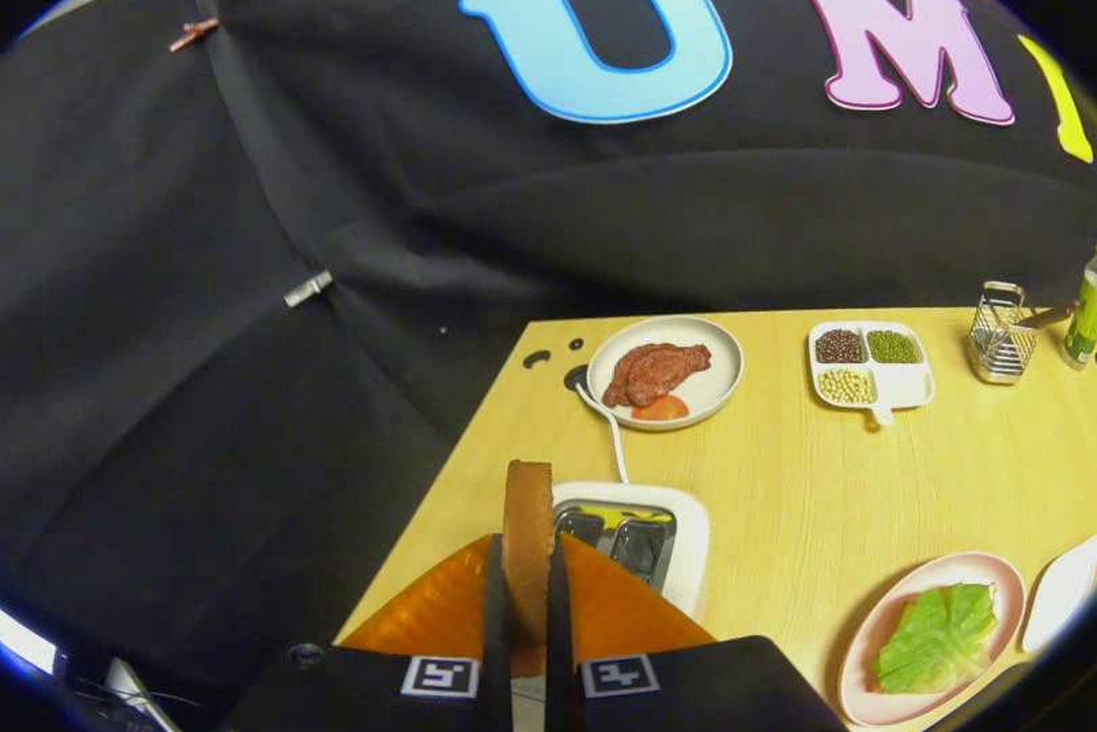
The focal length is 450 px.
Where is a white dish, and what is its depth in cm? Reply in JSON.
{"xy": [704, 391], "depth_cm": 50.7}
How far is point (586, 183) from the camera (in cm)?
58.2
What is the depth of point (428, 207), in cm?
69.3
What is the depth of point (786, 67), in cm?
34.9
